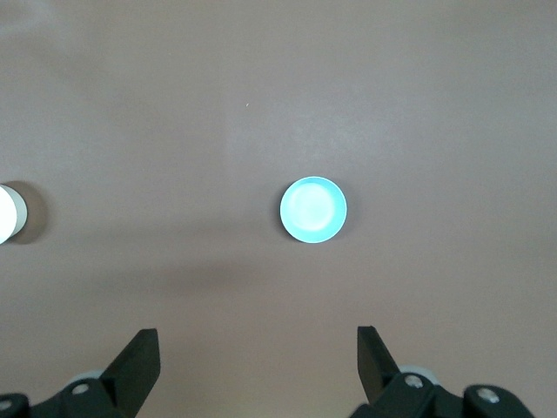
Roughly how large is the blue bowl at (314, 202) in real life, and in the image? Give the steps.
Real size ≈ 12.3 cm
Edges: (280, 209), (346, 209)
Size in the image = 346 − 280 = 66 px
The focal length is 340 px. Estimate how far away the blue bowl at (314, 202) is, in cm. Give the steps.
Depth = focal length × real size ÷ size in the image = 340 × 12.3 ÷ 66 = 63.4 cm
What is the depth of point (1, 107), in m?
0.61
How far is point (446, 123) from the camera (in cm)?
63.9
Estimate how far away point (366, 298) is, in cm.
67.6
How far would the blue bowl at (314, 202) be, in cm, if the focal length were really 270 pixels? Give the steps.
Depth = focal length × real size ÷ size in the image = 270 × 12.3 ÷ 66 = 50.3 cm
